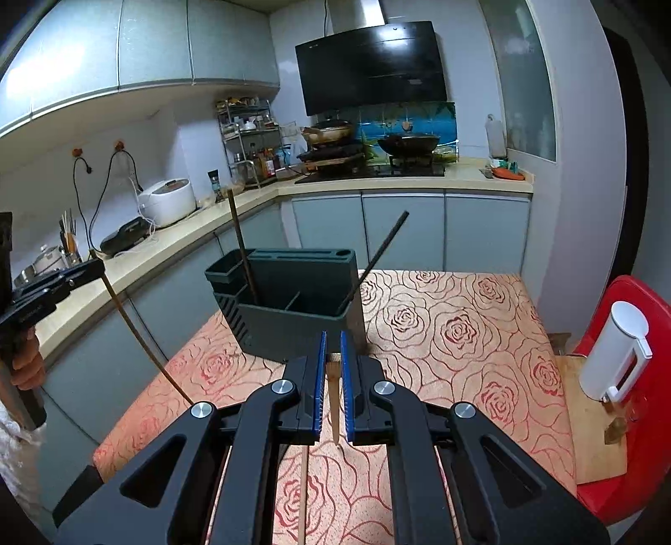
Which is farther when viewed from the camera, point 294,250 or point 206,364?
point 206,364

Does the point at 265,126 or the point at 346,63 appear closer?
the point at 346,63

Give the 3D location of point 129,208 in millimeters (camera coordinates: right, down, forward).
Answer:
(-1121, -365, 1062)

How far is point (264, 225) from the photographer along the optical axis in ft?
3.974

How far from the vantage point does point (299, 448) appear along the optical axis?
258mm

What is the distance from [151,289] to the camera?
27.00 inches

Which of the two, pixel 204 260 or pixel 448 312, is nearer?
pixel 448 312

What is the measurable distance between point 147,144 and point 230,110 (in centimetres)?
53.6

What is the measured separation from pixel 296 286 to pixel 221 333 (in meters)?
0.243

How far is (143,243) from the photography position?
34.58 inches

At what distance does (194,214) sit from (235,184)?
0.345m

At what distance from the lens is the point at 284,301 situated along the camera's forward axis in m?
0.368

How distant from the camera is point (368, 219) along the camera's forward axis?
45.47 inches

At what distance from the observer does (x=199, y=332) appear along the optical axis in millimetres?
490

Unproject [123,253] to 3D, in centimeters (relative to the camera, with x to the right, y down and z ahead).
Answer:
(-90.0, -9.2, 83.4)

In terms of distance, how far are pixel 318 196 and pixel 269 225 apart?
0.927 feet

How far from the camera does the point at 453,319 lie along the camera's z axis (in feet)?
1.334
